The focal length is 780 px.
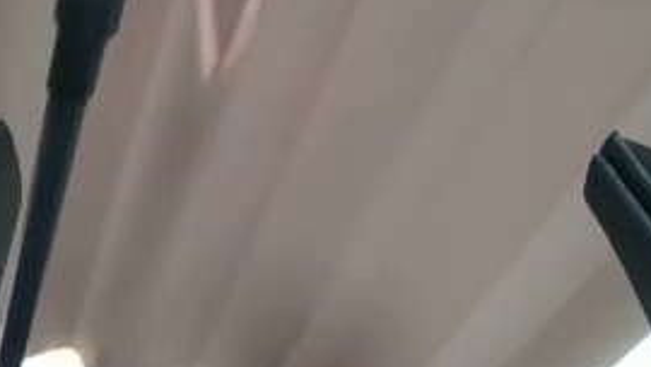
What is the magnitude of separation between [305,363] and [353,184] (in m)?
0.337

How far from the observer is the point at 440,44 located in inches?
28.19

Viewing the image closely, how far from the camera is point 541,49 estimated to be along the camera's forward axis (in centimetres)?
73.2

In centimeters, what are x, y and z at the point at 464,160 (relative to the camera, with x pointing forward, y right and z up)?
(81.7, 13.9, 2.2)

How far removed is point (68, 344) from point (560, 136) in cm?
65.8

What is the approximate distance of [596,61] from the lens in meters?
0.745

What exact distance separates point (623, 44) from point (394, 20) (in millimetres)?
212

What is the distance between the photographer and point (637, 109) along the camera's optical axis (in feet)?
2.537

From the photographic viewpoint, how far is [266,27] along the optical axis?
685 mm

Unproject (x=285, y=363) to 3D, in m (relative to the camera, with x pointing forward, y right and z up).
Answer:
(1.058, -0.055, -0.243)

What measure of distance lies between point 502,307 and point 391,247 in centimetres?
18.0

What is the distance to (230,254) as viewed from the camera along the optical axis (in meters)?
0.895

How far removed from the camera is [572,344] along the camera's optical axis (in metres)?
1.035

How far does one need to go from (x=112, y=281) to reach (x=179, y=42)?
0.360m

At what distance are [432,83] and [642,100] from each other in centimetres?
20.1

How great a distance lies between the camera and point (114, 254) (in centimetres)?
88.4

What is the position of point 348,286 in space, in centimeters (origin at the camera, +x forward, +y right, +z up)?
(94.4, 2.6, -12.3)

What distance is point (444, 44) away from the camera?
0.717 m
